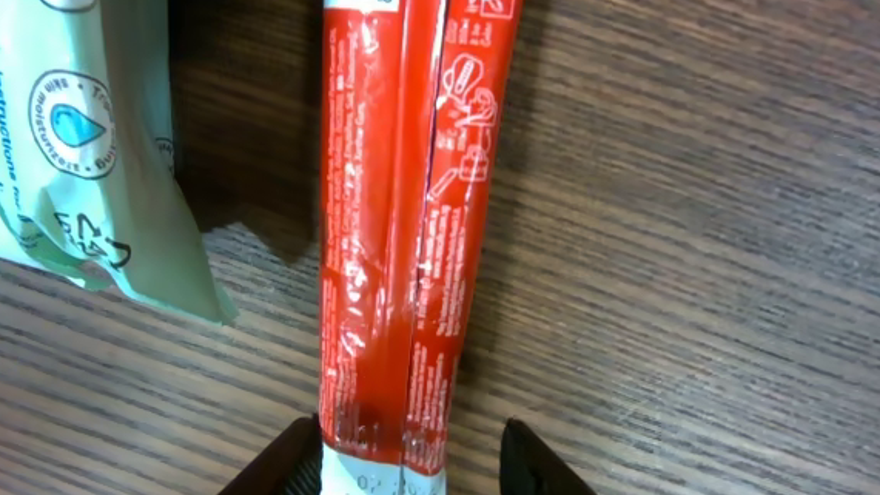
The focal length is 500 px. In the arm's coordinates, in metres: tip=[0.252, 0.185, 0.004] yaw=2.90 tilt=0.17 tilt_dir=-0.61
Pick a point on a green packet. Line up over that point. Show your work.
Green packet: pixel (53, 196)
Where the gripper would land: (408, 442)
Gap right in the picture ≈ -0.045 m
Gap up in the picture ≈ 0.051 m
Picture right, in the arm's axes = (cos(yaw), sin(yaw)) = (cos(2.90), sin(2.90)) = (-0.971, 0.239)
Picture up, in the arm's axes = (-sin(yaw), cos(yaw)) = (-0.239, -0.971)
Move = gap right · picture right + gap up · picture up = -0.045 · (-0.971, 0.239) + 0.051 · (-0.239, -0.971) = (0.032, -0.060) m
Goal = tip + move = (0.252, 0.185) + (0.032, -0.060) = (0.284, 0.125) m
Distance to move = √(0.032² + (-0.060)²) = 0.068 m
Lined up to begin with (within 0.02 m)? 0.068 ≥ 0.02, so no
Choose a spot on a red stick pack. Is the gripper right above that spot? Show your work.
Red stick pack: pixel (419, 36)
Where the gripper would land: (408, 442)
Gap right in the picture ≈ 0.001 m
Gap up in the picture ≈ 0.070 m
Picture right, in the arm's axes = (cos(yaw), sin(yaw)) = (cos(2.90), sin(2.90)) = (-0.971, 0.239)
Picture up, in the arm's axes = (-sin(yaw), cos(yaw)) = (-0.239, -0.971)
Move = gap right · picture right + gap up · picture up = 0.001 · (-0.971, 0.239) + 0.070 · (-0.239, -0.971) = (-0.018, -0.068) m
Goal = tip + move = (0.252, 0.185) + (-0.018, -0.068) = (0.234, 0.117) m
Distance to move = √((-0.018)² + (-0.068)²) = 0.070 m
Lined up (within 0.02 m)? 0.070 ≥ 0.02, so no
